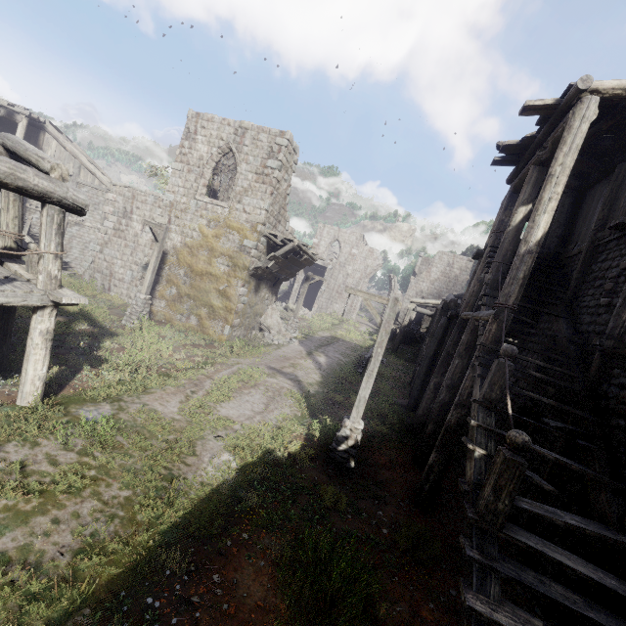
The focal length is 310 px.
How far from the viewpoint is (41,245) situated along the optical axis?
22.1ft

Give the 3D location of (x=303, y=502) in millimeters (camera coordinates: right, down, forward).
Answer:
(-199, 4049, 6695)

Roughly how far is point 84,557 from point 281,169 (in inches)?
634

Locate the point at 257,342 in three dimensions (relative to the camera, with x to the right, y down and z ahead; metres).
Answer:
(-3.17, 1.71, 17.95)

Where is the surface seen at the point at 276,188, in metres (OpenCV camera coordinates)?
(-1.93, -6.55, 16.44)

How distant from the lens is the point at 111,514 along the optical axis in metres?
4.86

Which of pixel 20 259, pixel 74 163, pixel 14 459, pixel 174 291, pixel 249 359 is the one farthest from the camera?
pixel 74 163

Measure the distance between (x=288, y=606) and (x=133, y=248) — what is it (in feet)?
65.2

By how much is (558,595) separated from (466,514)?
1.18m

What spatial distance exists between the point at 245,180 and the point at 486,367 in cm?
1448

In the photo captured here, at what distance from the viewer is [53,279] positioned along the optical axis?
22.5 feet

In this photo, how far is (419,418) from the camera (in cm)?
1223

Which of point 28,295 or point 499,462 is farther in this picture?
point 28,295

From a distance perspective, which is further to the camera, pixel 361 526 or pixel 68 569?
pixel 361 526

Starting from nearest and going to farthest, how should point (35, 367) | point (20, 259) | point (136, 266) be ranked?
point (35, 367), point (20, 259), point (136, 266)

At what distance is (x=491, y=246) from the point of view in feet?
37.6

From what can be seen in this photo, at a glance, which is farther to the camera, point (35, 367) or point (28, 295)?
point (35, 367)

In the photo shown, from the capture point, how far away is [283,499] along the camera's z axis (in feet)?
21.3

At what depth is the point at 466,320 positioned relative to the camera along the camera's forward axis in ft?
38.1

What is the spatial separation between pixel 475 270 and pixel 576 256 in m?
4.13

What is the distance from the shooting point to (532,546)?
13.5 ft

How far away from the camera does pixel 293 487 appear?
6.94 meters

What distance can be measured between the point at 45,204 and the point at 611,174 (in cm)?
1494
